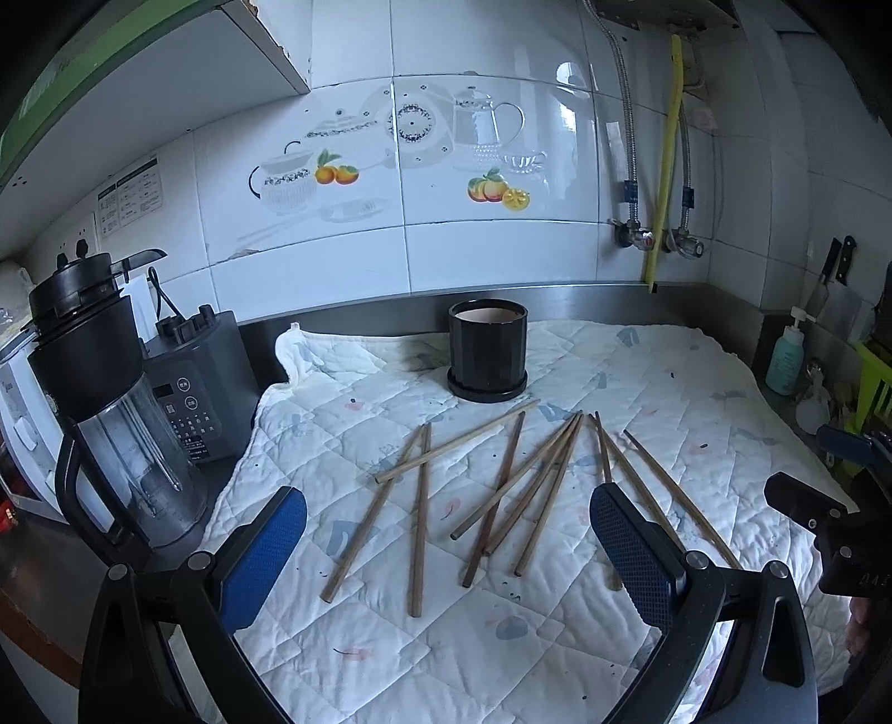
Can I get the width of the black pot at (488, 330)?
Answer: 9.7 centimetres
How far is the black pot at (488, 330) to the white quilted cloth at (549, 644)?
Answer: 33.4 centimetres
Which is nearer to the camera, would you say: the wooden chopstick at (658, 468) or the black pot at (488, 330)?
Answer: the wooden chopstick
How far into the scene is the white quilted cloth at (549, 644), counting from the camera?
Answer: 18.1 centimetres
